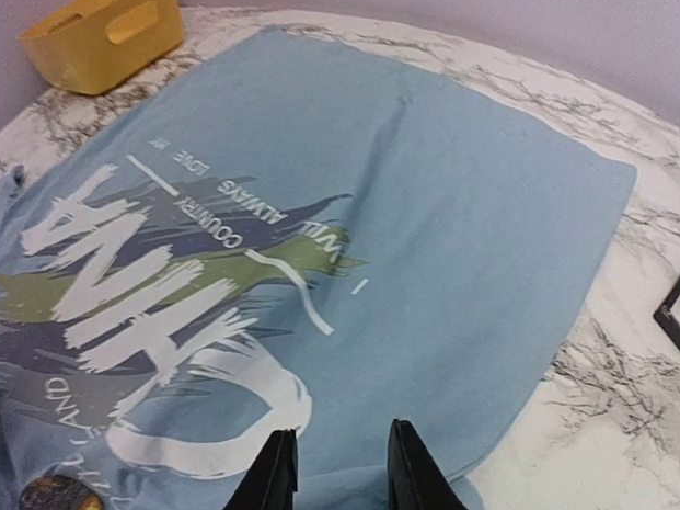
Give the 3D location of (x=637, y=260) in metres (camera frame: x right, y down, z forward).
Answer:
(0.219, 0.004, 0.218)

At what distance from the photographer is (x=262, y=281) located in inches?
8.72

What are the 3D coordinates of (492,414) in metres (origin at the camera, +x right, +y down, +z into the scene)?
(0.078, 0.081, 0.171)

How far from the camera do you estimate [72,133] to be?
1.196 feet

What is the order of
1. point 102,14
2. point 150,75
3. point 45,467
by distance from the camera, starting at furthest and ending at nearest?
point 150,75 > point 102,14 > point 45,467

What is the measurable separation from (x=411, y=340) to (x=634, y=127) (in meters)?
0.354

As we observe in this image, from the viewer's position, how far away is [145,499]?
14.9cm

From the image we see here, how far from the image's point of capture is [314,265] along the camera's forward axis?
0.224 meters

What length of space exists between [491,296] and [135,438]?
0.714 feet

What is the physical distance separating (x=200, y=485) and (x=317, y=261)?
14.2cm

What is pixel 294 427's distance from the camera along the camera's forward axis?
0.174 m

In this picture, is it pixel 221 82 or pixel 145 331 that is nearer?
pixel 145 331

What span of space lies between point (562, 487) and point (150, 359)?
0.783 ft

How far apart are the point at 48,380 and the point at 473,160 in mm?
344

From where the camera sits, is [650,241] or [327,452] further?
[650,241]

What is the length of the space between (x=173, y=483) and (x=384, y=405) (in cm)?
11.7

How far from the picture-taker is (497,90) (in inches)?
13.38

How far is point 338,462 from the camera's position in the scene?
0.536ft

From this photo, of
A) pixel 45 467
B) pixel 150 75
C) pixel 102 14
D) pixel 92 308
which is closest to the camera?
pixel 45 467

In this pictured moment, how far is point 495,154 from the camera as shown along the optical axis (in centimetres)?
28.2

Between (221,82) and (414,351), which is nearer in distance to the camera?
(414,351)

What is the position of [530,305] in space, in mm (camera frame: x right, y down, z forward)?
(113, 30, 204)

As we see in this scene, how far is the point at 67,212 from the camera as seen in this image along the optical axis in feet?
0.910
